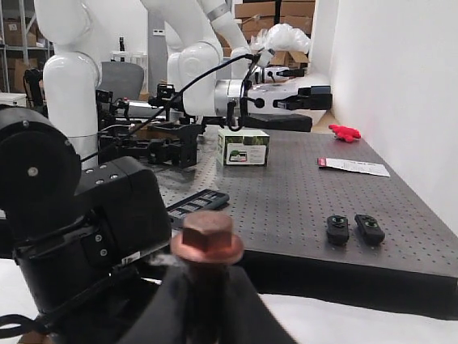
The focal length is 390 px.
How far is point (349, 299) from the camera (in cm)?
70.7
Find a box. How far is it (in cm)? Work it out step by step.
Position in the image: (244, 147)
Endpoints: (218, 147), (268, 147)
Size in pixels = 268 - 218 = 50 px
Actual size ~ 15.6 cm
Depth = focal length * actual size / size in pixels = 390 * 15.6 / 50 = 121.7 cm
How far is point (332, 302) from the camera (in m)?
0.689
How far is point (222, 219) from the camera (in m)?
0.098
